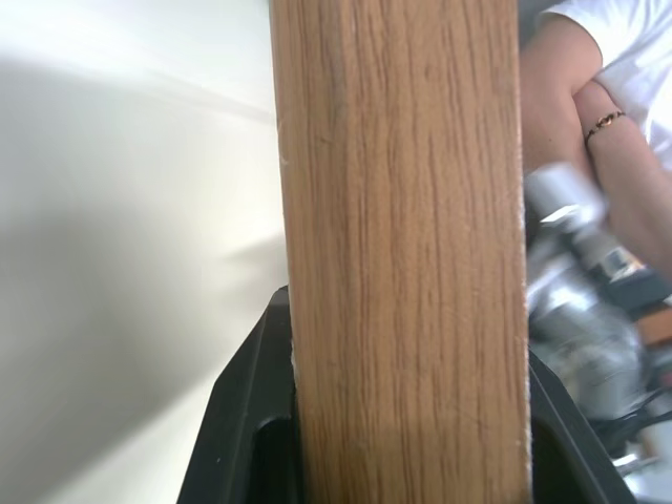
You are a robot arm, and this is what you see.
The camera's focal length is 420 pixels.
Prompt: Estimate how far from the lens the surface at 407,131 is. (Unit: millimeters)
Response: Estimated at 55 millimeters.

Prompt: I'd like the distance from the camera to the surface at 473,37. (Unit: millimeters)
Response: Close to 55 millimeters.

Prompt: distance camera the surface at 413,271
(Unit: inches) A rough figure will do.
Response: Approximately 2 inches.

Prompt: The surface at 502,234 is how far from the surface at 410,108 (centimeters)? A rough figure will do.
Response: Estimated: 2 centimeters.

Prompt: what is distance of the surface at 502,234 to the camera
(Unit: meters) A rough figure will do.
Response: About 0.06 meters from the camera.

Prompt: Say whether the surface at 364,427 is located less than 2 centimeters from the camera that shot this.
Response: no

